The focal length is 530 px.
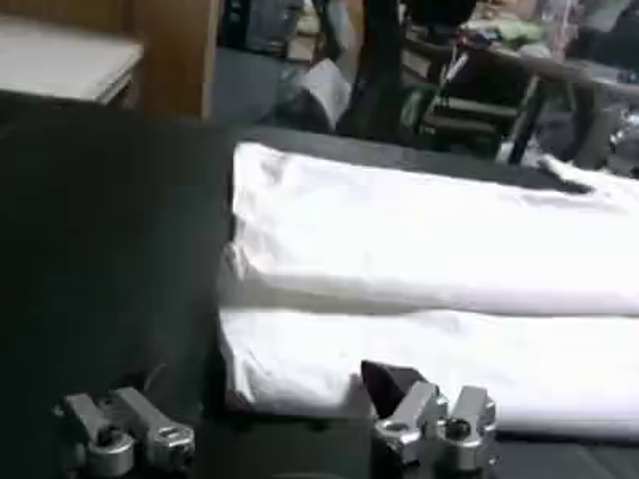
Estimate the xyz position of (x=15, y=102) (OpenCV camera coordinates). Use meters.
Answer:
(-0.316, -0.143, 0.510)

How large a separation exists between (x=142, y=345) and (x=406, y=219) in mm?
229

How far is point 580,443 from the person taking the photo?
24.8cm

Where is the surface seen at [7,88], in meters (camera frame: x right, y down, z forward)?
(-0.372, -0.181, 0.584)

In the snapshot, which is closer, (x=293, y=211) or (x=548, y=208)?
(x=293, y=211)

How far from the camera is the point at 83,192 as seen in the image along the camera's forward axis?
0.37 m

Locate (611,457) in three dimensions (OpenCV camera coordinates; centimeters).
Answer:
(12.1, 9.2, 24.0)

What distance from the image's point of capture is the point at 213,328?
0.27 meters

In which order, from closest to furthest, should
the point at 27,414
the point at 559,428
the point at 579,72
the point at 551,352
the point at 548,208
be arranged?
the point at 27,414 → the point at 559,428 → the point at 551,352 → the point at 548,208 → the point at 579,72

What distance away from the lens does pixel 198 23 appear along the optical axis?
3.191 feet

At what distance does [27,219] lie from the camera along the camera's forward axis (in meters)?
0.32

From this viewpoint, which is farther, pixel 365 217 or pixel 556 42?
pixel 556 42

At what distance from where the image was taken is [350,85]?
3.56 metres

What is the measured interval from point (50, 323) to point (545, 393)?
9.27 inches

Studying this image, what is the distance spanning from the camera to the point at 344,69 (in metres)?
3.57

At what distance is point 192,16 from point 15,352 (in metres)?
0.91

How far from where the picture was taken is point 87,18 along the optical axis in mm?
1217

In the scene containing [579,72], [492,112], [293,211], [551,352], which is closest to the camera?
[551,352]

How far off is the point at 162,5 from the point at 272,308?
3.253 ft

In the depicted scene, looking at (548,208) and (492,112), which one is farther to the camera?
(492,112)

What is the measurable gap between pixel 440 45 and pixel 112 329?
2317mm

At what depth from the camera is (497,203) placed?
1.560 ft

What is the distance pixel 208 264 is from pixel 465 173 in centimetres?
34.6
